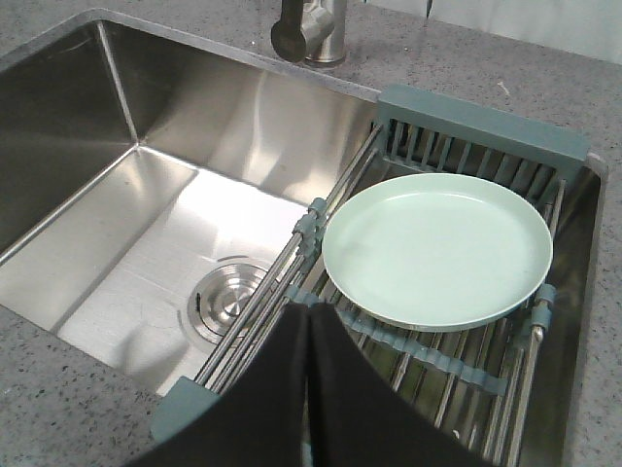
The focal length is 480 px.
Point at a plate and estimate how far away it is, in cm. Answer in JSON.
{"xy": [437, 248], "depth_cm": 41.9}
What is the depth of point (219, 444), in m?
0.06
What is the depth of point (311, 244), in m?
0.40
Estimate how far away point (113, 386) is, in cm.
27.9
